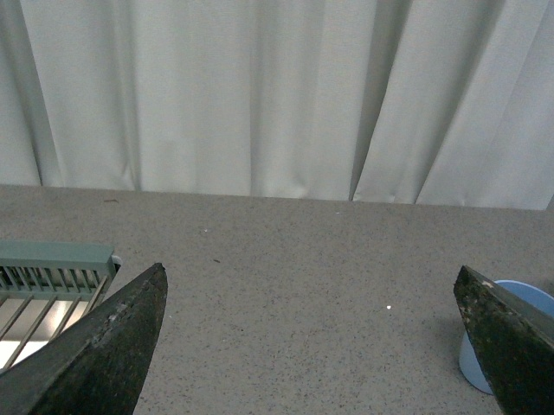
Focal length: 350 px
In this camera frame, the fingers aim at the blue cup at (x=543, y=302) once they move down.
The image puts the blue cup at (x=543, y=302) at a depth of 34.0cm.
In this image, the blue cup at (x=543, y=302) sits on the gripper's right.
